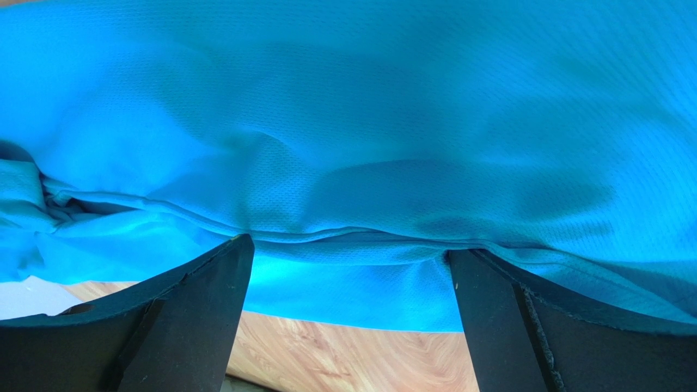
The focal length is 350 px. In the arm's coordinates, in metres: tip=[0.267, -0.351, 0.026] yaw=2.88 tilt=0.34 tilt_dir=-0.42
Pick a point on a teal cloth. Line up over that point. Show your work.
Teal cloth: at (368, 123)
Where the gripper would land: (351, 244)
Offset right in the image ≈ 0.002 m
Offset up in the image ≈ 0.054 m
Image right, in the arm's axes = (cos(yaw), sin(yaw)) = (cos(2.88), sin(2.88)) = (-0.966, 0.259)
Image up, in the arm's axes = (-sin(yaw), cos(yaw)) = (-0.259, -0.966)
Move = offset right × image right + offset up × image up = 0.002 × (-0.966, 0.259) + 0.054 × (-0.259, -0.966) = (-0.016, -0.052) m
Target = tip + move = (0.267, -0.351) + (-0.016, -0.052) = (0.251, -0.403) m
Distance to move = √((-0.016)² + (-0.052)²) = 0.054 m
Lined up to begin with (within 0.02 m)? 0.054 ≥ 0.02, so no
